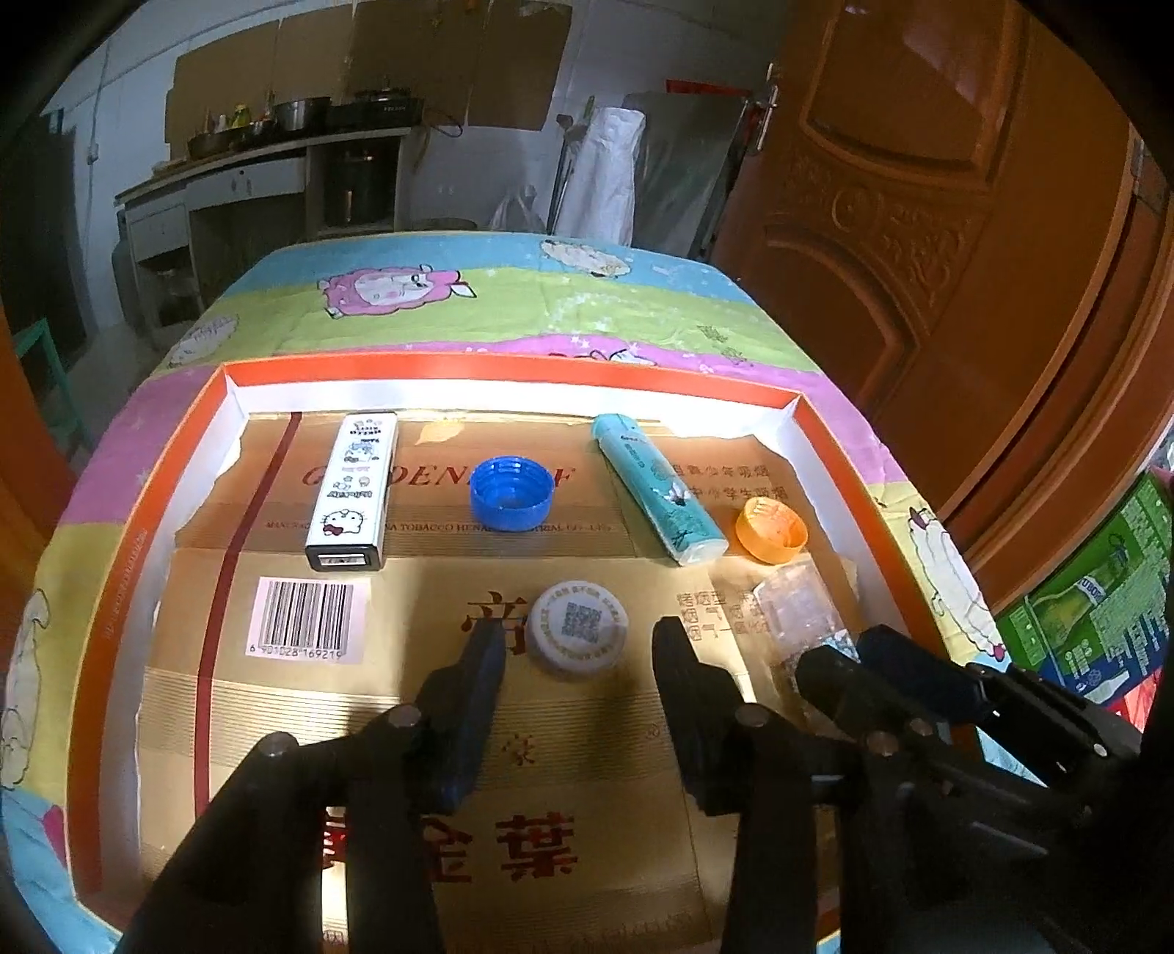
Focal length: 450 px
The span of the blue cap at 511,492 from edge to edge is 3 centimeters.
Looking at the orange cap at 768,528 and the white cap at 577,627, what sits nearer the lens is the white cap.
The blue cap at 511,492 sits 17 centimeters from the camera.
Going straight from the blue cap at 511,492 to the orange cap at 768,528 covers 10 centimeters.
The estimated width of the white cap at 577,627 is 3 centimeters.
